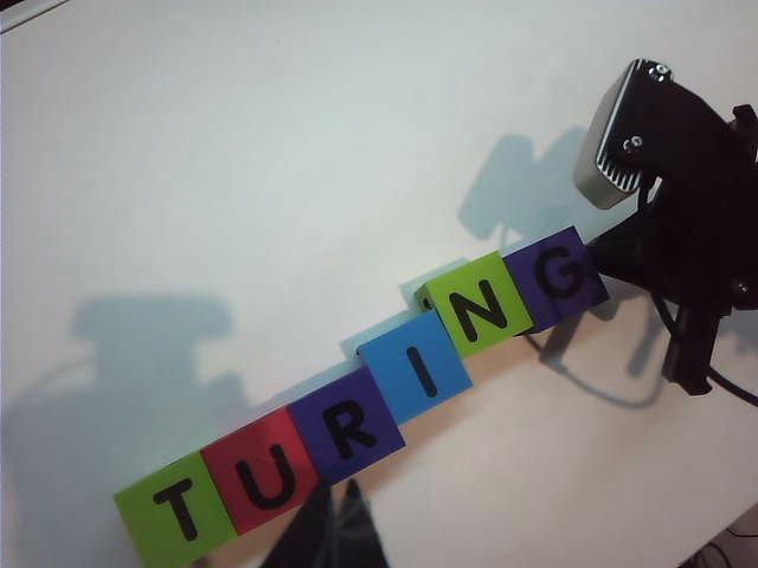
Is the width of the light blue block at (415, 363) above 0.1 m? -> no
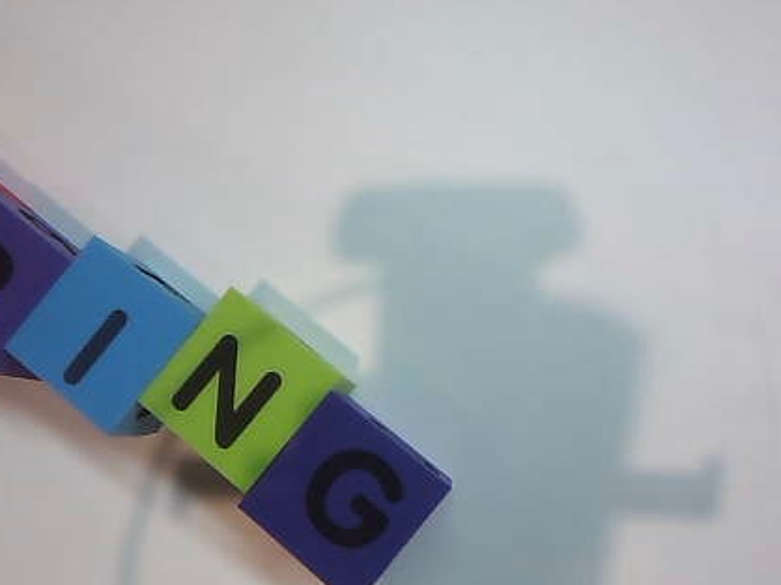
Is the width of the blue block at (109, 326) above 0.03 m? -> yes
